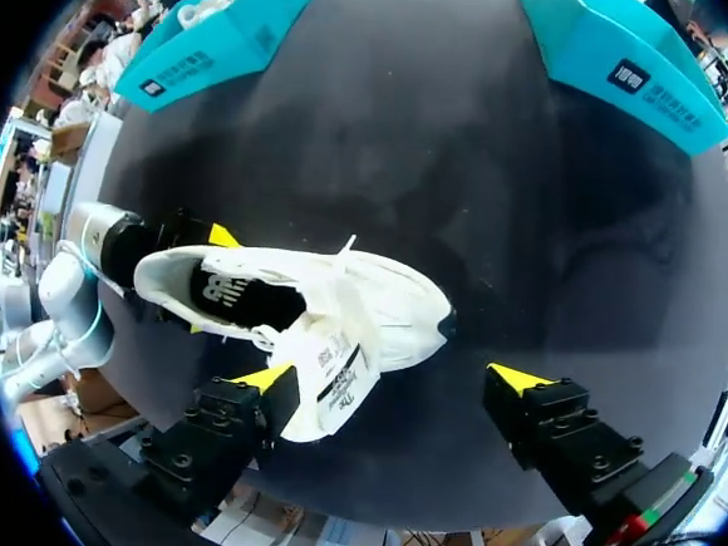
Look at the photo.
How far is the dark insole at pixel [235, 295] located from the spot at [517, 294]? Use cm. ~28.1 cm
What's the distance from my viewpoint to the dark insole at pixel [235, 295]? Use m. ~0.246 m
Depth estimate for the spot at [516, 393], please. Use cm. ~7.3 cm
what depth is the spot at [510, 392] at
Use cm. ~7.8 cm
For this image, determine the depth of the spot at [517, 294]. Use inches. ~8.9 in
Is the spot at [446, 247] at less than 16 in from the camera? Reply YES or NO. YES
